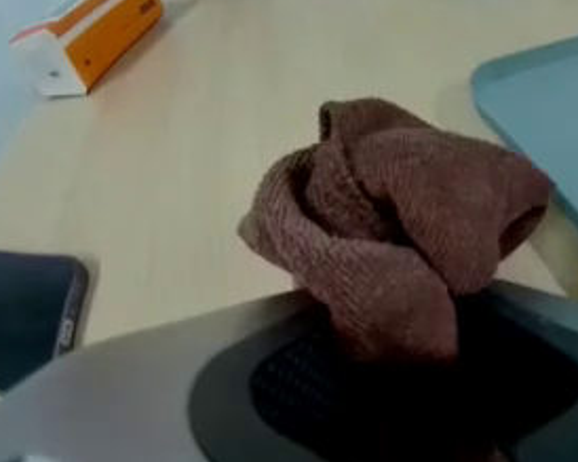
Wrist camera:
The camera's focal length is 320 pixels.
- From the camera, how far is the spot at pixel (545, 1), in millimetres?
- 196 mm
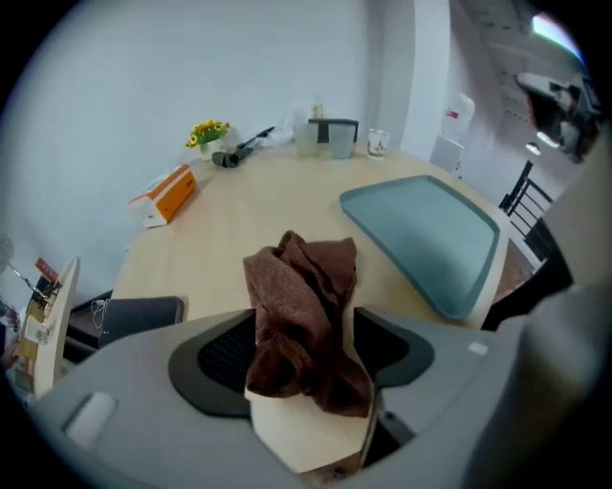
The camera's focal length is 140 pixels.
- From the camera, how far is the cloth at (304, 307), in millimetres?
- 95 mm
